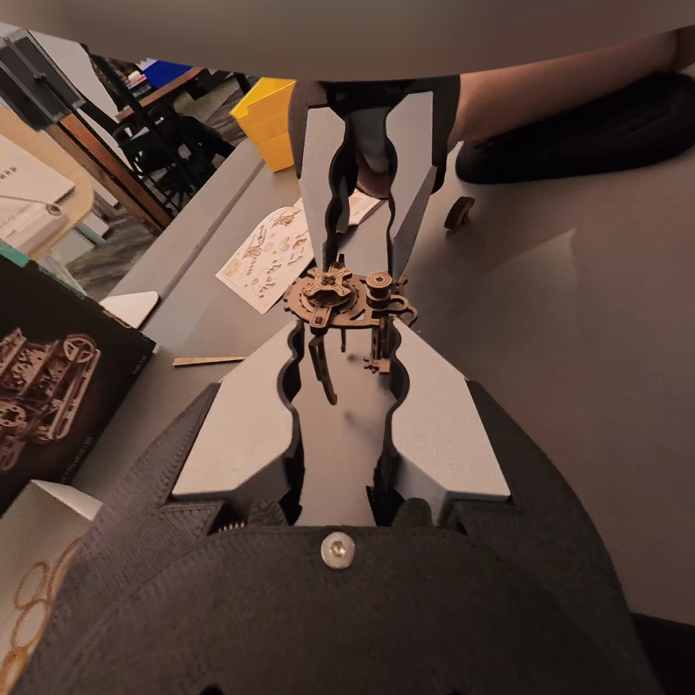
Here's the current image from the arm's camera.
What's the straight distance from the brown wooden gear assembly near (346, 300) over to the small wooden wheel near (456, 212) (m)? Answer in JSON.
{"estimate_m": 0.175}
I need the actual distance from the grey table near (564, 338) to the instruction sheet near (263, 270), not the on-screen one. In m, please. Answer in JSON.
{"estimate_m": 0.300}
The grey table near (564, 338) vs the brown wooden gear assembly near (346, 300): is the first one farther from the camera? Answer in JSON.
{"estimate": true}
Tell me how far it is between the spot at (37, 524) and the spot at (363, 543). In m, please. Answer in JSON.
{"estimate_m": 0.344}
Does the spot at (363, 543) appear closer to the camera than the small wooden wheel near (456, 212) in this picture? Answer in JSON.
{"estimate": true}
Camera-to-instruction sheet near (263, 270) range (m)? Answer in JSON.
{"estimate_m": 0.348}
